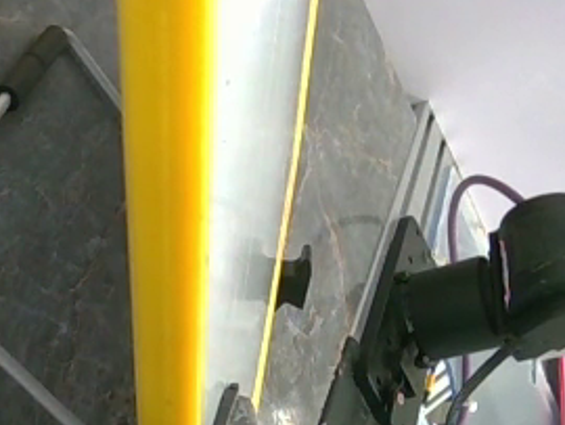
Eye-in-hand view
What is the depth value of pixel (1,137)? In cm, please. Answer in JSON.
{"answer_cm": 28.9}
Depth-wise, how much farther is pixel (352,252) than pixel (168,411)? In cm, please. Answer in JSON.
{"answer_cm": 47.1}
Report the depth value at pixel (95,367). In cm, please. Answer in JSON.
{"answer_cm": 29.5}
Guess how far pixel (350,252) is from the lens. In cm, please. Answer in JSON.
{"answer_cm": 54.9}
